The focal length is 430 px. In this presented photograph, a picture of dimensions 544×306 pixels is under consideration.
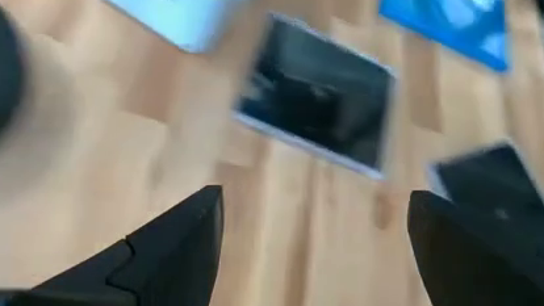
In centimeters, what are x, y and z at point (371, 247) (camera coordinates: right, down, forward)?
(8.3, 7.8, 35.4)

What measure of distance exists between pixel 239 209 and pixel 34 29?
0.213 meters

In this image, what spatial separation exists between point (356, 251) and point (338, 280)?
30 mm

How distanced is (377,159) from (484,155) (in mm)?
134

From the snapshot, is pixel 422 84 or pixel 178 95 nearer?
pixel 178 95

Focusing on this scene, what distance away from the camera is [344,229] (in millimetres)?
353

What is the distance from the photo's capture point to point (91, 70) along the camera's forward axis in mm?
336

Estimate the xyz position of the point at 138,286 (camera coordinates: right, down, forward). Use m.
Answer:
(-0.019, 0.019, 0.062)

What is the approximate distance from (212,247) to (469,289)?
0.053 metres

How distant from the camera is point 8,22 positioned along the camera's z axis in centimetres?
29.9

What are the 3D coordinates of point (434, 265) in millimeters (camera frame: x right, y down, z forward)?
(35, 25, 92)

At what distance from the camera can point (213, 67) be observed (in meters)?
0.374

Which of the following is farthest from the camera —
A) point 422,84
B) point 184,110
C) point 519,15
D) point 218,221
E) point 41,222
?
point 519,15

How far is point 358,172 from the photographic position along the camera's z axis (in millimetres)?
380

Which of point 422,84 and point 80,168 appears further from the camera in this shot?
point 422,84

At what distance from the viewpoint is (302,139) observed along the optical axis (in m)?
0.374

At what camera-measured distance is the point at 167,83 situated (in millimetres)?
353

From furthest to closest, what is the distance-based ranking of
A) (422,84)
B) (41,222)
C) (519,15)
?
1. (519,15)
2. (422,84)
3. (41,222)

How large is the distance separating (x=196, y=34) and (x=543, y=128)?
16.41 inches

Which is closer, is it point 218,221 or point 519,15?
point 218,221

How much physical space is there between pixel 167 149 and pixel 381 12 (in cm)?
30.0

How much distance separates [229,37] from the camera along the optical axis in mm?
394

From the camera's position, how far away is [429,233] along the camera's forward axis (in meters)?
0.093
